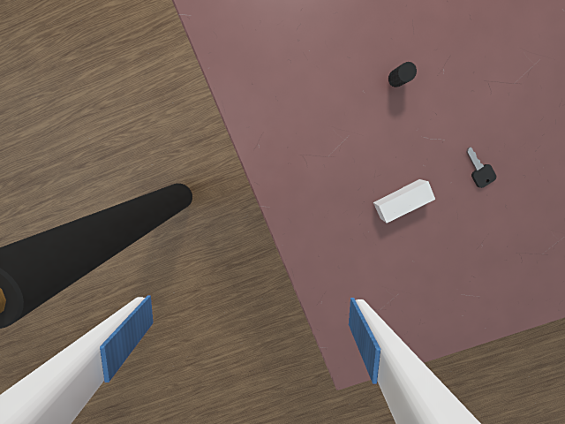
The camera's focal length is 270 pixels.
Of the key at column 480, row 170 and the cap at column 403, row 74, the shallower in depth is the cap.
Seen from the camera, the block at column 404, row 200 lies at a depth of 28.8 centimeters.
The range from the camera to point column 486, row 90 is 27.9 centimeters.
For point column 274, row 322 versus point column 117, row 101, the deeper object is point column 274, row 322.
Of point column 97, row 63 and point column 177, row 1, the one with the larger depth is point column 97, row 63.
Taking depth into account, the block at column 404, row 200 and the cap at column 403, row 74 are 12.4 centimeters apart.
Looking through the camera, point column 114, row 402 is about 112.9 centimeters away.
